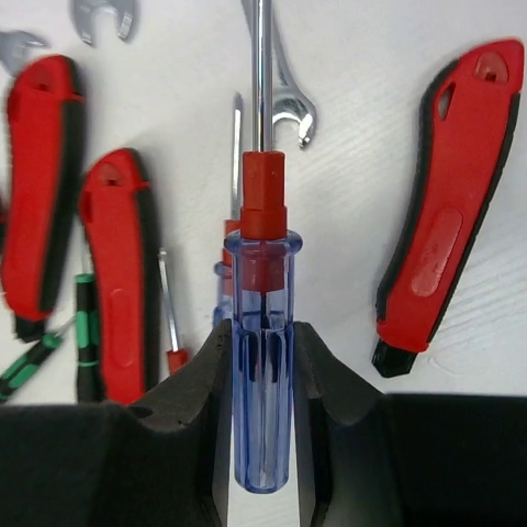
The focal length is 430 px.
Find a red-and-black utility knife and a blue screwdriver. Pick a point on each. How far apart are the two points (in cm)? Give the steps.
Red-and-black utility knife: pixel (471, 101), depth ~ 17.8 cm
Blue screwdriver: pixel (264, 247), depth ~ 12.2 cm
Offset in the image plane ~ 10.7 cm
Depth offset = 17.8 - 12.2 = 5.6 cm
Distance = sqrt(offset in the image plane**2 + depth offset**2) = sqrt(10.7**2 + 5.6**2) = 12.1 cm
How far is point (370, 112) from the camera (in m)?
0.206
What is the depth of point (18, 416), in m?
0.034
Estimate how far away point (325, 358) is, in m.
0.106
